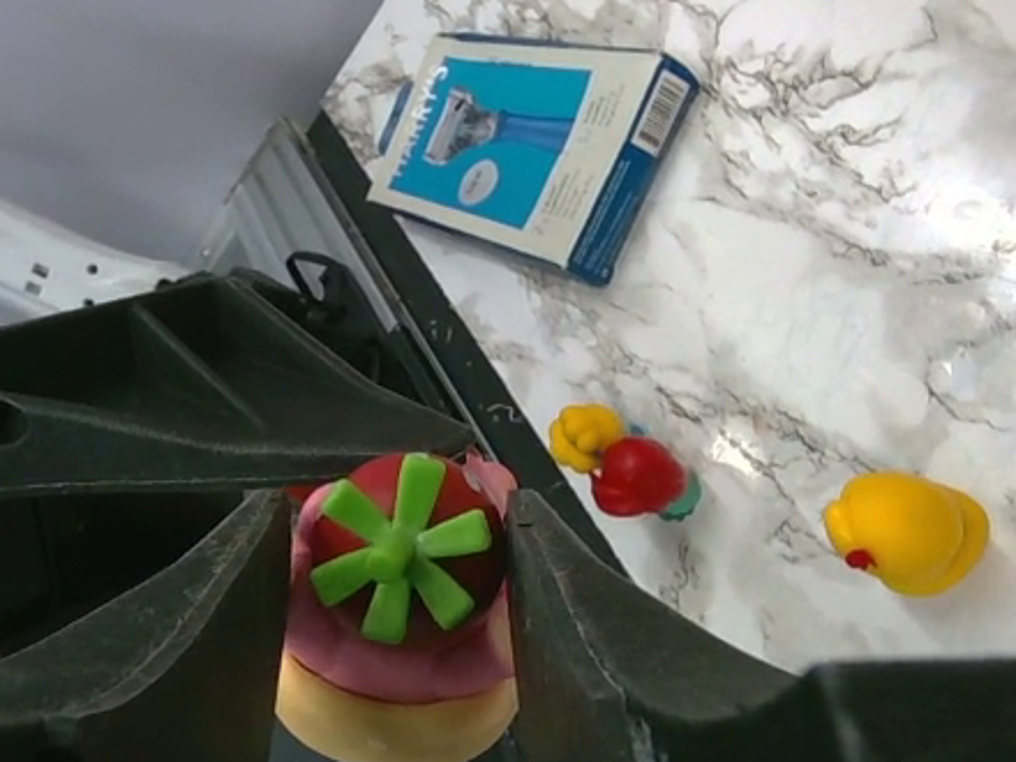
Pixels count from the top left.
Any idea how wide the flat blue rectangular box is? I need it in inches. 4.4 inches
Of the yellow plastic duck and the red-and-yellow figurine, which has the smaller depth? the yellow plastic duck
